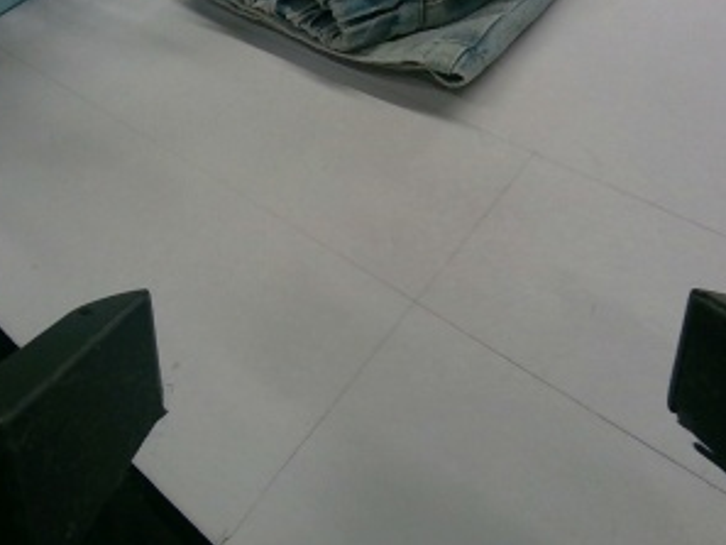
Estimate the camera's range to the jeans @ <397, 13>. Approx. 253 millimeters
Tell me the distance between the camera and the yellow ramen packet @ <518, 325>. Not visible
